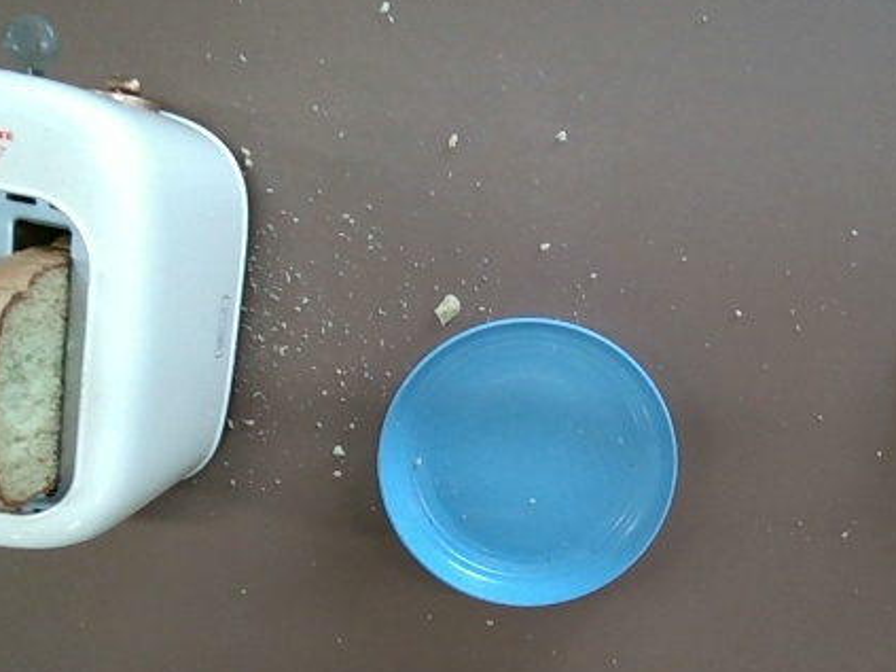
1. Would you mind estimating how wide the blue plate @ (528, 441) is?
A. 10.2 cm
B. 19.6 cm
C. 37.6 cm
B. 19.6 cm
